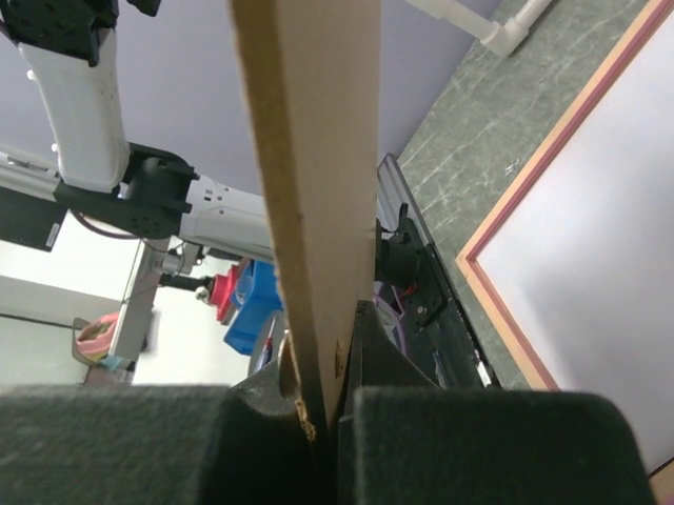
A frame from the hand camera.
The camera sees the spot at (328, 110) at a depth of 81 mm.
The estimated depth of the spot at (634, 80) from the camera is 438 mm.
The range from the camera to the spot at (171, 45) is 752 mm.
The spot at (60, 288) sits 2837 mm from the camera.
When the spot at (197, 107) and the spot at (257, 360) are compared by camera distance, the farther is the spot at (257, 360).
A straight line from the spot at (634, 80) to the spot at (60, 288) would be 3114 mm long.
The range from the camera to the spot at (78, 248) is 2980 mm.
